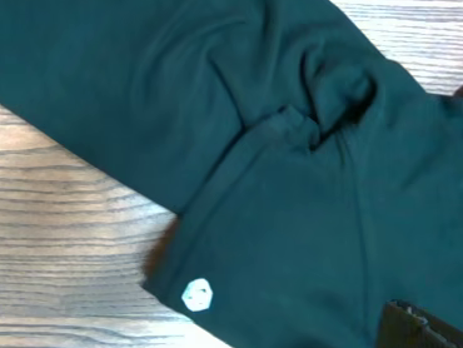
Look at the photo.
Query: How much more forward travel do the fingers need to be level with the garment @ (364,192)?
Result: 17.0 centimetres
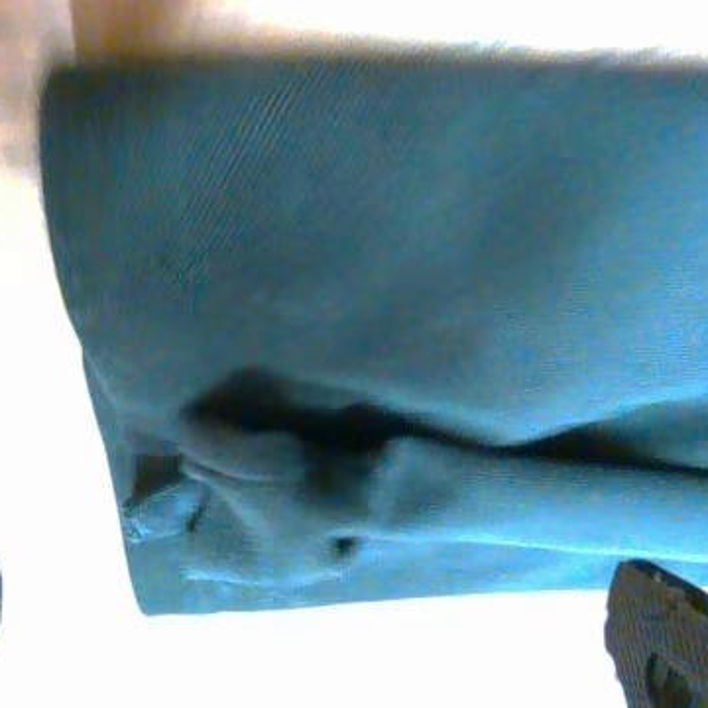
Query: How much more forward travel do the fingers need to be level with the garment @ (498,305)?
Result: 4.0 centimetres
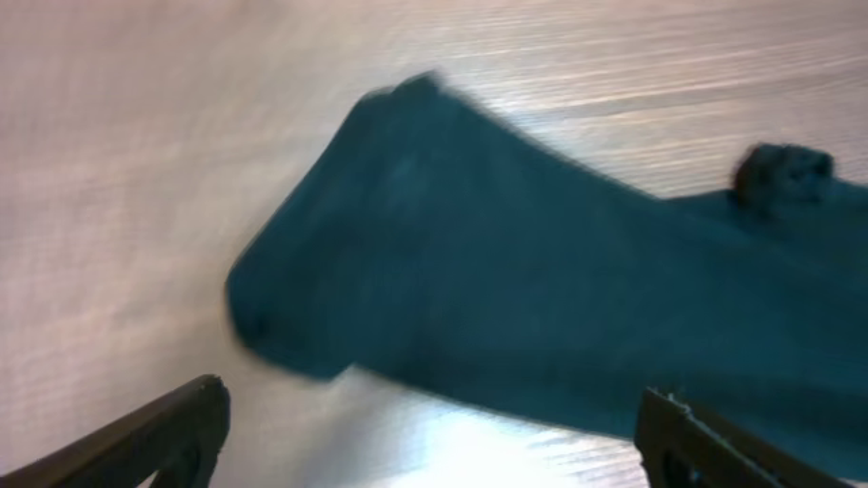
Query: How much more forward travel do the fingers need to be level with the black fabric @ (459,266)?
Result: 17.6 centimetres
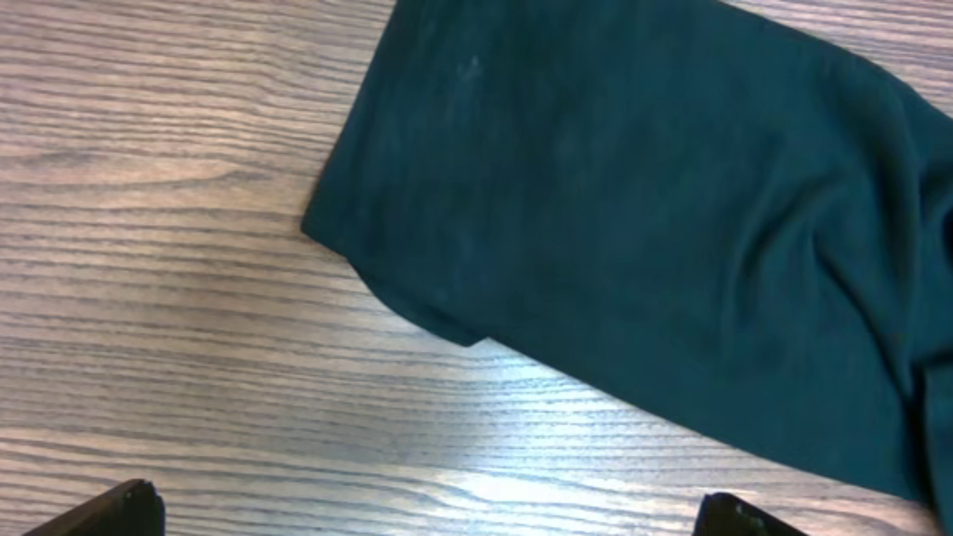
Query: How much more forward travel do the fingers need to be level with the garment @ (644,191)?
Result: 17.6 centimetres
